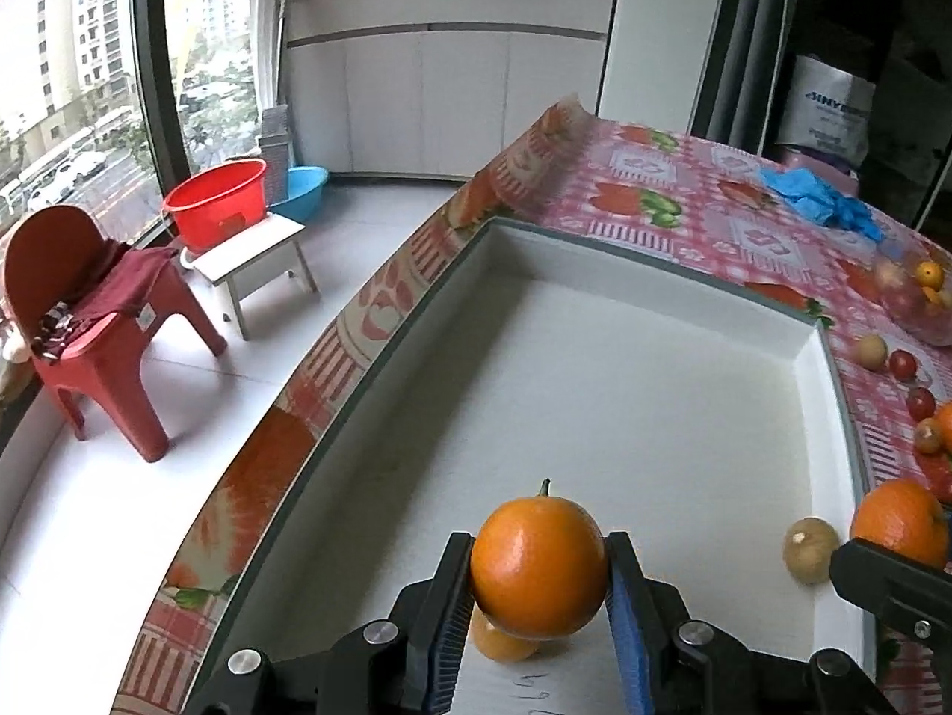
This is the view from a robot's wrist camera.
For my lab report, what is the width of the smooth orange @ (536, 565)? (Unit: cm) Something like 3.3 centimeters.
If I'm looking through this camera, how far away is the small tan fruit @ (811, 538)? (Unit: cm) About 16.0 centimeters from the camera.
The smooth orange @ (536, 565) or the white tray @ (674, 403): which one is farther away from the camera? Farther: the white tray
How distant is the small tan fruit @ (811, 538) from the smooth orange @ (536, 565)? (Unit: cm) approx 12.8 centimeters
